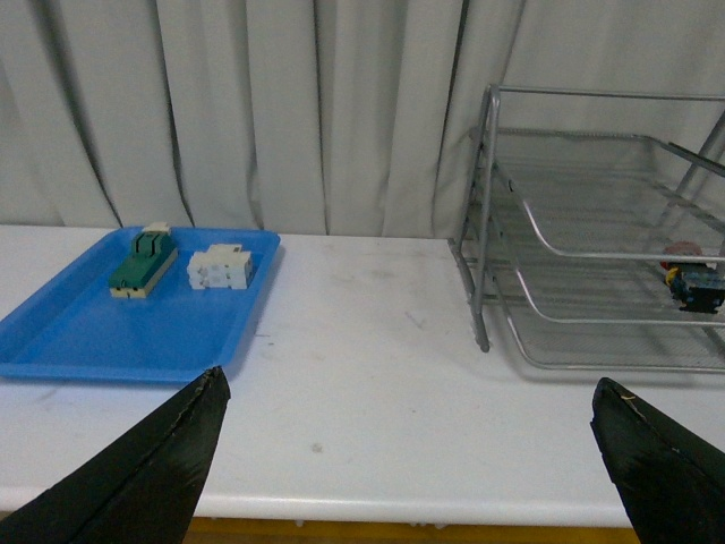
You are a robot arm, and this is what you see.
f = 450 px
Prompt: Find which of the spot at pixel (665, 435) and the spot at pixel (625, 209) lies farther from the camera. Answer in JSON.
Response: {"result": "spot at pixel (625, 209)"}

Prompt: Guess how far the spot at pixel (41, 418) is from the lens. Answer in mm. Answer in JSON.
Response: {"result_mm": 415}

Prompt: What's the camera depth reading for the spot at pixel (452, 192)? Answer in mm. Answer in JSON.
Response: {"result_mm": 702}

Prompt: How far does the spot at pixel (153, 223) lie from the point of view of this shot? Answer in mm. Answer in JSON.
Response: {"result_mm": 743}

Prompt: What's the 3D distance the spot at pixel (153, 223) to the spot at pixel (665, 435)? Answer in mm. Answer in JSON.
Response: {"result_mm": 783}

Prompt: What distance is the spot at pixel (425, 269) from the camera at? Answer in mm. Answer in JSON.
Response: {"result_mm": 676}

Prompt: i need the depth for the spot at pixel (441, 391)
Answer in mm. Answer in JSON.
Response: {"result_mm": 460}

